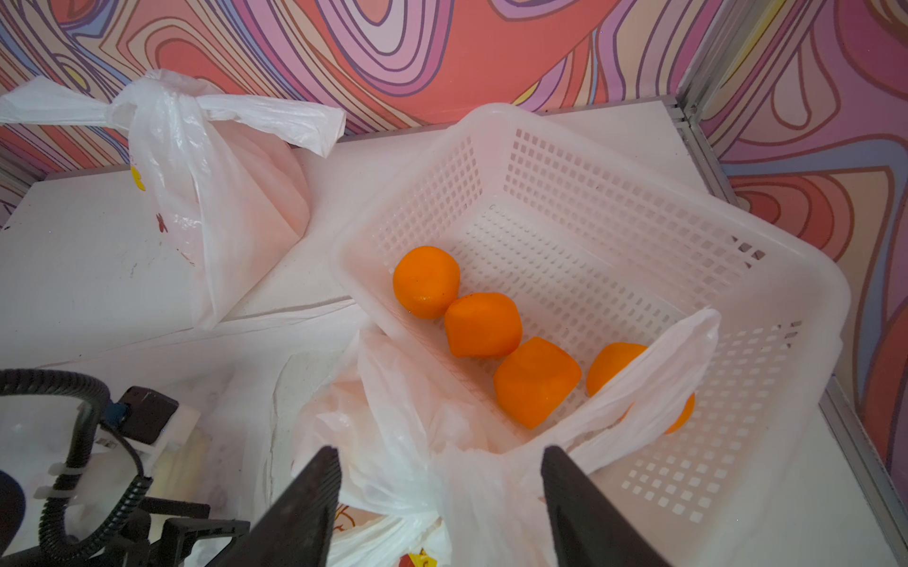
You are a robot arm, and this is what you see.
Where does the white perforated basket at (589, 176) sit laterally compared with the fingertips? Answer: 6.2 in to the right.
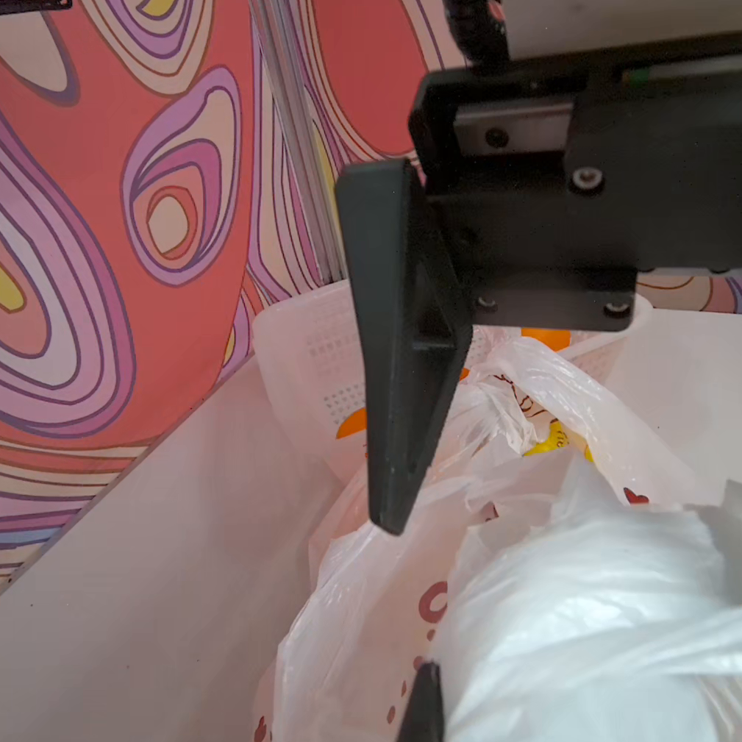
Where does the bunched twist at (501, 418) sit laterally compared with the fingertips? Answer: 1.5 in to the right.
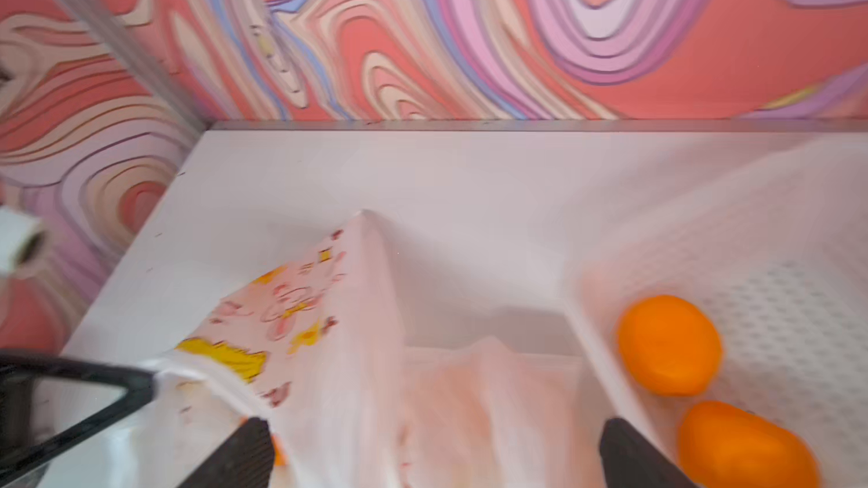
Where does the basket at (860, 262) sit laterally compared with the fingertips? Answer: 13.4 in to the right.
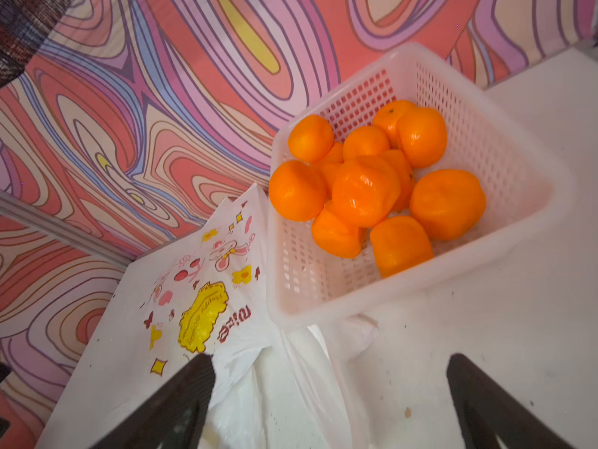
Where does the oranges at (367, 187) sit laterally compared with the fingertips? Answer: 1.6 in to the right.
